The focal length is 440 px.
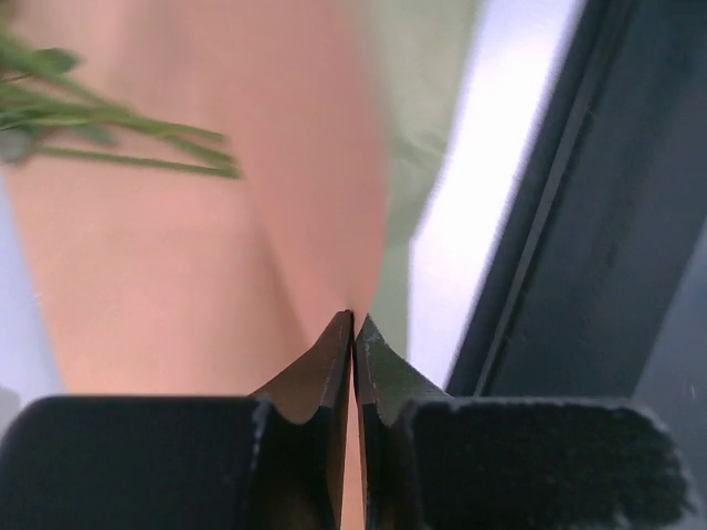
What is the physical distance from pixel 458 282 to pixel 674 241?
184mm

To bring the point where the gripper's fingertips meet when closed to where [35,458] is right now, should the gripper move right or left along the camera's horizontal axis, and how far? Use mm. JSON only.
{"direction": "left", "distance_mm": 21}

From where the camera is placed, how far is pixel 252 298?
1.104ft

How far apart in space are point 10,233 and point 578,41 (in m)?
0.445

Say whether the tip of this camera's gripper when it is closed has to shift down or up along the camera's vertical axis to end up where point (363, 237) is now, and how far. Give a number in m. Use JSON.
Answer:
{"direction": "up", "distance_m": 0.043}

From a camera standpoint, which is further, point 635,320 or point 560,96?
point 635,320

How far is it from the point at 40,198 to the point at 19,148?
3.5 cm

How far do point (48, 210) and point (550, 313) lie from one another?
39.5 centimetres

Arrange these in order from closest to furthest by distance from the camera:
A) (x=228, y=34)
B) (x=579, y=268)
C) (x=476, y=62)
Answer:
(x=228, y=34), (x=476, y=62), (x=579, y=268)

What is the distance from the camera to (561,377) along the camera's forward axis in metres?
0.371

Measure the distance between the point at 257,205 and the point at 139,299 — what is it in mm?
116

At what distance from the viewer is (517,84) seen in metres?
0.325

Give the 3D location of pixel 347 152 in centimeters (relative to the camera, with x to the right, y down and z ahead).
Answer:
(-0.6, -8.6, 31.2)

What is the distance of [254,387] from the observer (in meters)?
0.344

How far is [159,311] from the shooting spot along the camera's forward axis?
1.089 feet

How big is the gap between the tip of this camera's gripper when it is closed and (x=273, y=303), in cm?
19.9

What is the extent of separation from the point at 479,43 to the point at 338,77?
11.0 cm

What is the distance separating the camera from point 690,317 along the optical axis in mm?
370

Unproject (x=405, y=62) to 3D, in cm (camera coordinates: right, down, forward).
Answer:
(3.6, -15.0, 30.8)

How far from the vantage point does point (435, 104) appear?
1.044ft

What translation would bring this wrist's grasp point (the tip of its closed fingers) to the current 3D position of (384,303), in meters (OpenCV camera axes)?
(0.025, 0.008, 0.198)

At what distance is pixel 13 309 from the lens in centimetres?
32.4

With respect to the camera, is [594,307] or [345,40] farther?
[594,307]

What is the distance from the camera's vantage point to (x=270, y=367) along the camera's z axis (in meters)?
0.343

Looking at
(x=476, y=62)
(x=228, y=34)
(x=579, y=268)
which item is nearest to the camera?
(x=228, y=34)

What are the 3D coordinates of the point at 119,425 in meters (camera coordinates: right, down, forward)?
(-0.018, 0.012, 0.032)

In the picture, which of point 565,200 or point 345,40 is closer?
point 345,40
